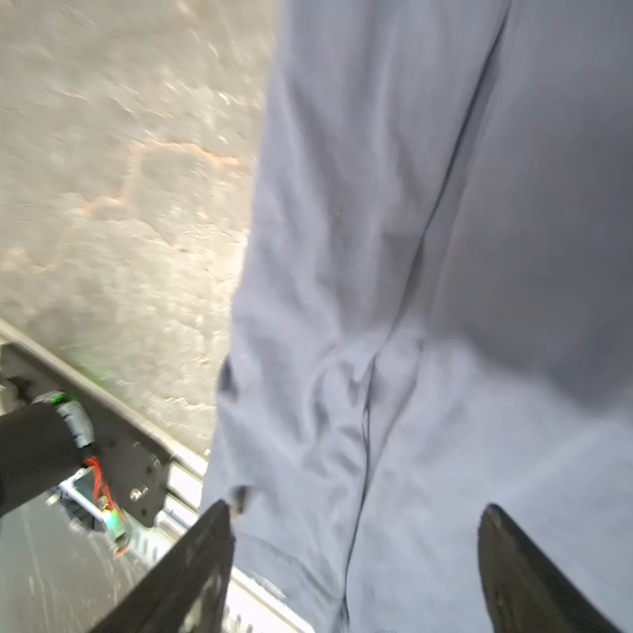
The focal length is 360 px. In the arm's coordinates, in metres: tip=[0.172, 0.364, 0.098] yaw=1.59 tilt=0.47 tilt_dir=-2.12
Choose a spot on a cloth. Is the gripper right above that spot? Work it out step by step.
Cloth: pixel (559, 299)
Going straight down, the gripper lands at: (428, 389)
Gap right in the picture: about 0.051 m
Gap up in the picture: about 0.044 m
Picture right, in the arm's axes = (cos(yaw), sin(yaw)) = (cos(1.59), sin(1.59)) = (-0.019, 1.000)
Picture up, in the arm's axes = (-sin(yaw), cos(yaw)) = (-1.000, -0.019)
Move = gap right * picture right + gap up * picture up = 0.051 * (-0.019, 1.000) + 0.044 * (-1.000, -0.019) = (-0.045, 0.050) m
Target = tip + move = (0.172, 0.364) + (-0.045, 0.050) = (0.127, 0.414) m
Length of the move = sqrt((-0.045)^2 + 0.050^2) = 0.067 m
Lined up (within 0.02 m)? 0.067 >= 0.02, so no
